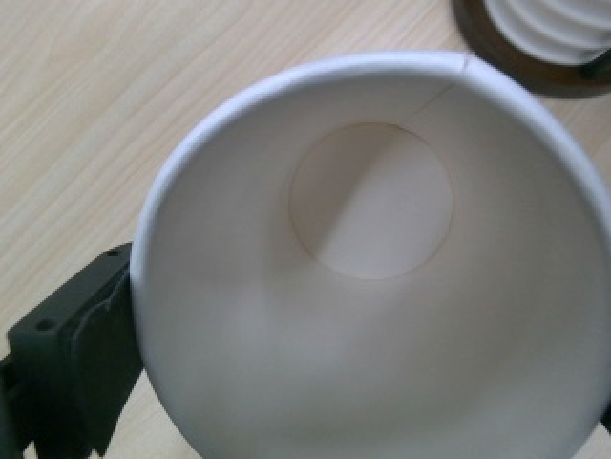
The distance from the camera to the surface at (384, 417) is 8.0 centimeters.
The range from the camera to the surface at (189, 329) is 7.8 centimeters.
The photo places the surface at (115, 375) at a depth of 6.5 centimeters.
